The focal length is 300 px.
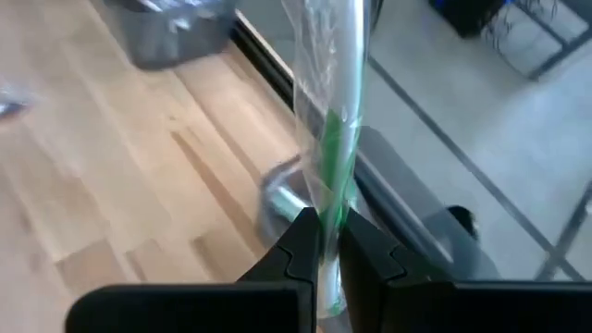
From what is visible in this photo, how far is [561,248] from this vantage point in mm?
1634

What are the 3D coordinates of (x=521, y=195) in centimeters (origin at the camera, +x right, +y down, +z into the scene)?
(128.9, 17.7, 174.1)

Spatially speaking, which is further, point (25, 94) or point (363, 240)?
point (25, 94)

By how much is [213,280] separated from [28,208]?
16.2 cm

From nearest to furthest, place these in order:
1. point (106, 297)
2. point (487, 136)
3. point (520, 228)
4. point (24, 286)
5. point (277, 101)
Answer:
1. point (106, 297)
2. point (24, 286)
3. point (277, 101)
4. point (520, 228)
5. point (487, 136)

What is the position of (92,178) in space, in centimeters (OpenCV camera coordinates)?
(-19.0, 1.2, 26.8)

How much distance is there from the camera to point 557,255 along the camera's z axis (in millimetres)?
1598

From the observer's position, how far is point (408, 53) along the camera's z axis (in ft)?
6.809

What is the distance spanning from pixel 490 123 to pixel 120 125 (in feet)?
7.311

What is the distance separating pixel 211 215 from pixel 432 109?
1864mm

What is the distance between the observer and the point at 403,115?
1755mm

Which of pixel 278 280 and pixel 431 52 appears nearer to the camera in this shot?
pixel 278 280

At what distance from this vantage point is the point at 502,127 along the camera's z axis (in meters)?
2.006

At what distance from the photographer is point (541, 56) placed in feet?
7.982

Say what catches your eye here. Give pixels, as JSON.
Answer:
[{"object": "green accent", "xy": [335, 120]}]

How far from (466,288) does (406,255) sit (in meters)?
0.034

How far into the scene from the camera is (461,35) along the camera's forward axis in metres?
2.423

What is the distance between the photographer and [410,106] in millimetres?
1815
